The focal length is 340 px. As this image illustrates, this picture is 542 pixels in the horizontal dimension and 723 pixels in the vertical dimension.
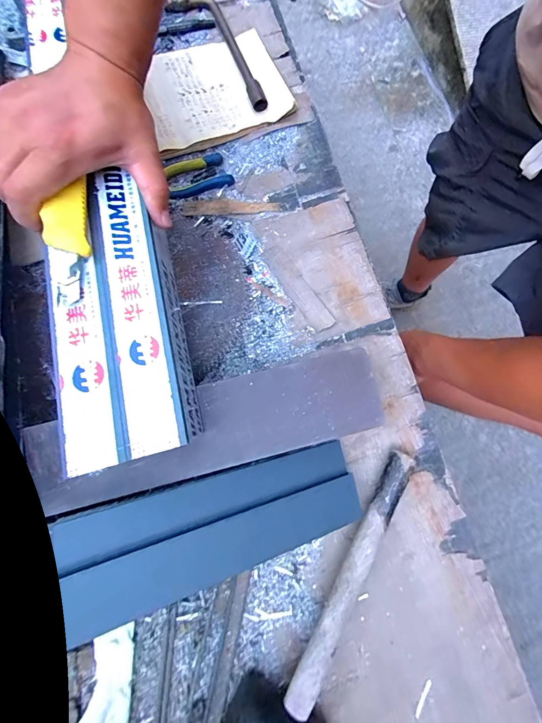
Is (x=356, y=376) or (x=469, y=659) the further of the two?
(x=469, y=659)

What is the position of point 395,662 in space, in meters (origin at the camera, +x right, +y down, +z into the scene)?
(0.131, 0.296, 0.422)

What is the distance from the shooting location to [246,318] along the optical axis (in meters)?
0.452

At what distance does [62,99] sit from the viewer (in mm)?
241

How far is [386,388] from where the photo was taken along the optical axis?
433 millimetres

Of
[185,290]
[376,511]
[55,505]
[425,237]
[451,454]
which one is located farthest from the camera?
[451,454]

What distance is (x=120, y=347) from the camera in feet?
0.932

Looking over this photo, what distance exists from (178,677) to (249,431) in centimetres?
26.5

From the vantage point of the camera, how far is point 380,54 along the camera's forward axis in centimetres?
125.4

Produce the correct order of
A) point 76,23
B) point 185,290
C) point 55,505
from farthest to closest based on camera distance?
point 185,290, point 55,505, point 76,23

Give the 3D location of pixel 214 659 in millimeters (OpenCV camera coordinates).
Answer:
(-54, 289, 426)

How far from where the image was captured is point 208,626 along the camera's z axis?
431 millimetres

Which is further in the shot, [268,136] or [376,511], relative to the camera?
[268,136]

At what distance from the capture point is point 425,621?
16.49 inches

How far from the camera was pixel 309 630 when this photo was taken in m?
0.428

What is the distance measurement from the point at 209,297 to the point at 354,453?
26.5 cm

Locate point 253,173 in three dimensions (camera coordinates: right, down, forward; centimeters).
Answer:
(-2.6, -28.4, 46.6)

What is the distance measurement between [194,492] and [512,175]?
55.6 cm

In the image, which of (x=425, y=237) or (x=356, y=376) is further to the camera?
(x=425, y=237)

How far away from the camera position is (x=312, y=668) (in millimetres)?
389

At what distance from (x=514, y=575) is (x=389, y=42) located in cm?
204.2

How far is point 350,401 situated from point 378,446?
0.107m

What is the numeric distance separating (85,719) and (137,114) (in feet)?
1.848
